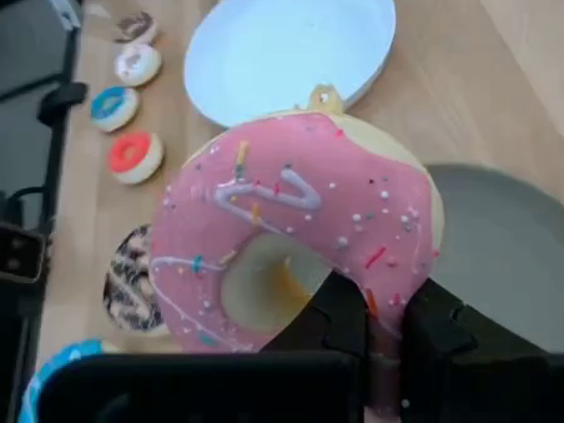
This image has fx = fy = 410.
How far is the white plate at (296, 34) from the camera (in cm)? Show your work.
True size ≈ 18.9 cm
Opposite edges: (185, 61), (395, 24)
Size in the image = sqrt((395 - 185)^2 + (61 - 24)^2) = 213 px
Distance = focal length * true size / size in the image = 410 * 18.9 / 213 = 36.4 cm
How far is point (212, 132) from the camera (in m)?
0.354
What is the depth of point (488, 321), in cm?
6.6
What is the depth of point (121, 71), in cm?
39.9
